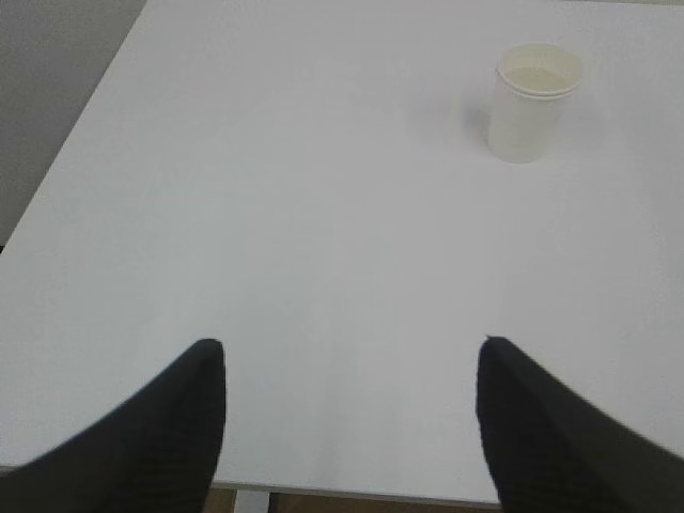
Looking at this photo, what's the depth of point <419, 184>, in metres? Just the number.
0.458
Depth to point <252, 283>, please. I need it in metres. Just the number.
0.398
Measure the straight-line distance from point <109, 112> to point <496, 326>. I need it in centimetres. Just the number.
41.5
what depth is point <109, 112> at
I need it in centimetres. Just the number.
52.3
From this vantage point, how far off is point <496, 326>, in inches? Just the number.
14.6
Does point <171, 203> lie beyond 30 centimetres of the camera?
yes
